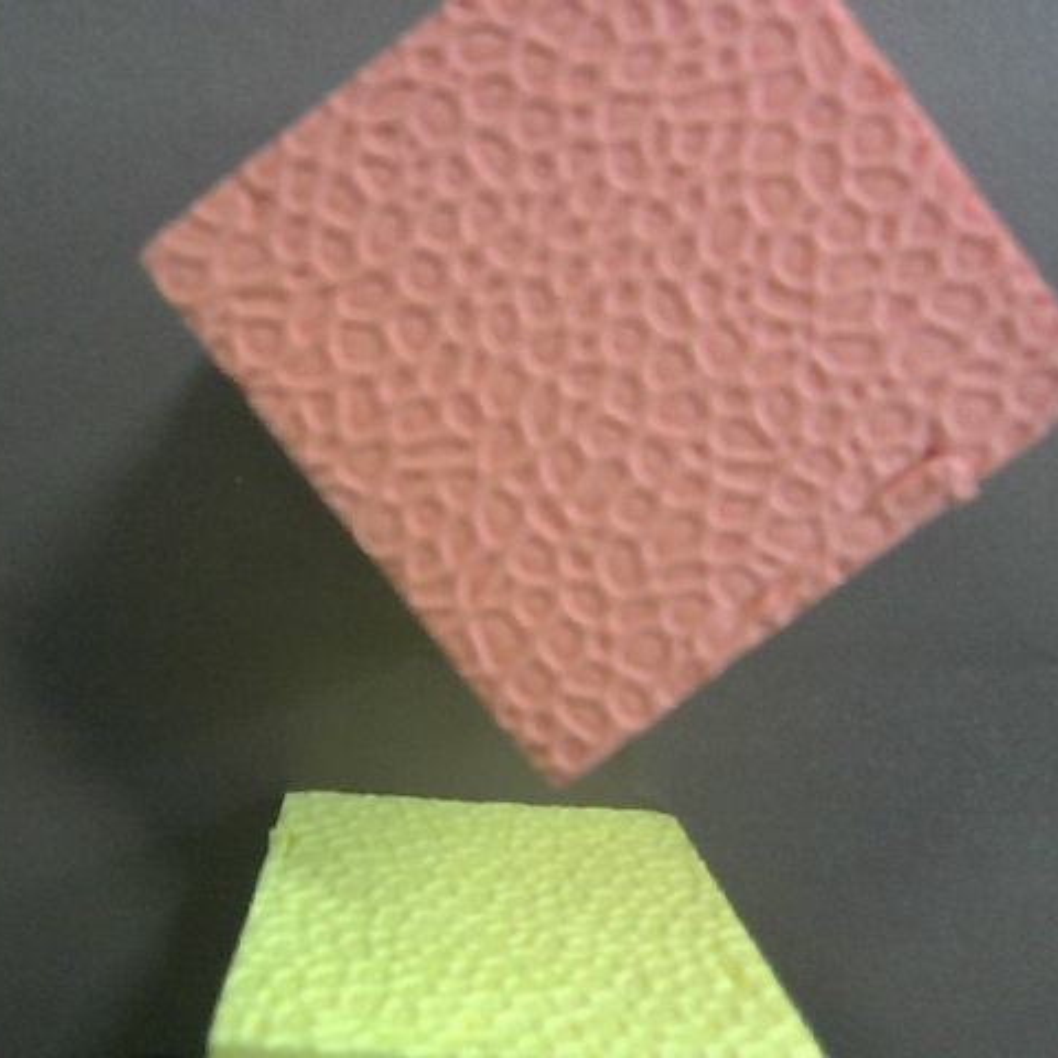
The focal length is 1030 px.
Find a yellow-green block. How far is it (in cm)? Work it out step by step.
Position in the image: (503, 940)
Endpoints: (245, 924), (743, 924)
Size in pixels = 743 - 245 = 498 px
Physical size ≈ 6.0 cm
Distance = focal length · physical size / size in pixels = 1030 · 6.0 / 498 = 12.4 cm
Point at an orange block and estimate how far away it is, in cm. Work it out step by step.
Position in the image: (633, 373)
Endpoints: (350, 530), (907, 93)
Size in pixels = √((907 - 350)² + (530 - 93)²) = 708 px
Physical size ≈ 5.9 cm
Distance = focal length · physical size / size in pixels = 1030 · 5.9 / 708 = 8.6 cm
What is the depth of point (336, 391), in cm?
8.9
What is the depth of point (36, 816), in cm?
15.9
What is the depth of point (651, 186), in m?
0.09
